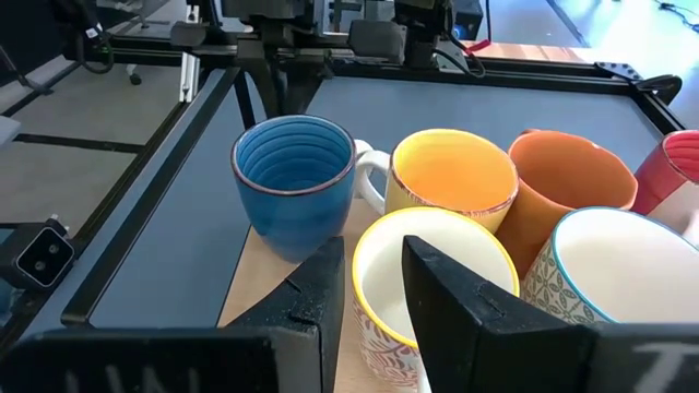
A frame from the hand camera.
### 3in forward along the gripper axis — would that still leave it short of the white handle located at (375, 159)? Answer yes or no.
yes

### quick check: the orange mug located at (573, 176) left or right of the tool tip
right

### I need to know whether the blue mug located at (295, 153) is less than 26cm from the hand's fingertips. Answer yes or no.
yes

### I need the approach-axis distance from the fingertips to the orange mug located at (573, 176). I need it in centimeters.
17.3cm

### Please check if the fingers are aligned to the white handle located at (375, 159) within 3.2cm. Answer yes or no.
yes

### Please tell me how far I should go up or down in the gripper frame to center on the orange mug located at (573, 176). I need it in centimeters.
3.1cm down

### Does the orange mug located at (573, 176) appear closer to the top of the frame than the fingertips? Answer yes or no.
yes

